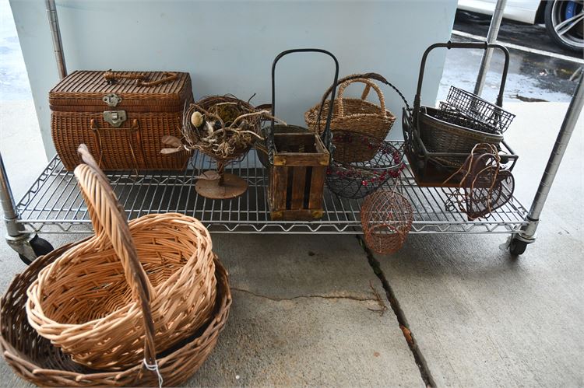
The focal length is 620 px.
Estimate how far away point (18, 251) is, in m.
1.40
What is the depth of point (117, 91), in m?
1.43
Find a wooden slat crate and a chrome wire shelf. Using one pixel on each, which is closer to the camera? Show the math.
Wooden slat crate: at (297, 176), depth ≈ 134.9 cm
Chrome wire shelf: at (243, 209), depth ≈ 161.7 cm
Comparison: 134.9 < 161.7
Closer: wooden slat crate
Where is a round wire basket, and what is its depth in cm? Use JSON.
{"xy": [358, 170], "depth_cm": 140.7}
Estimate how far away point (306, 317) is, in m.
1.33
